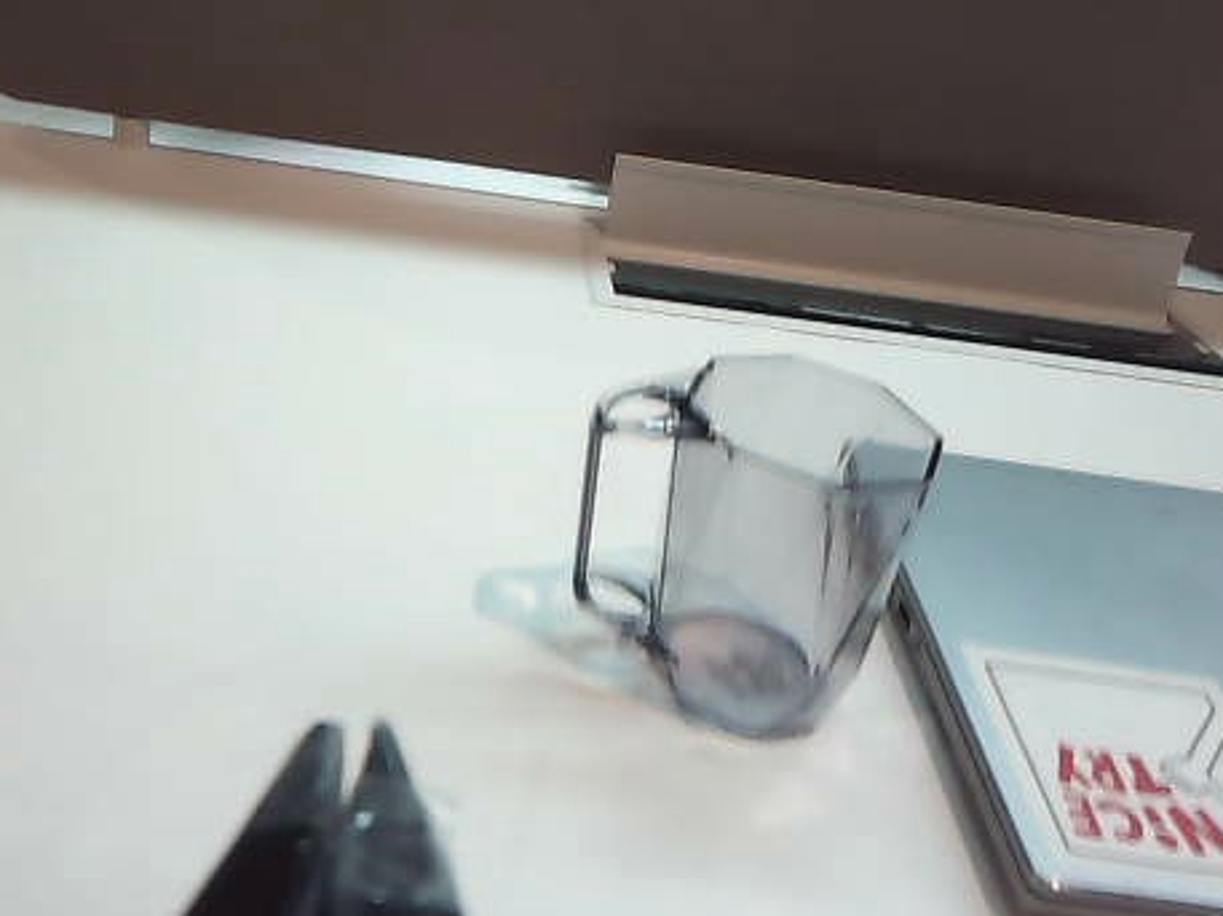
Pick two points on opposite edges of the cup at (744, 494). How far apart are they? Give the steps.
Physical span: about 11.8 cm
Endpoints: (668, 688), (798, 359)
Apparent span = sqrt((798 - 668)^2 + (688 - 359)^2) = 354 px
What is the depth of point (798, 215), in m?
0.77
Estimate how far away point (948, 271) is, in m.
0.78
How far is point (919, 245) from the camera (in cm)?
77.2
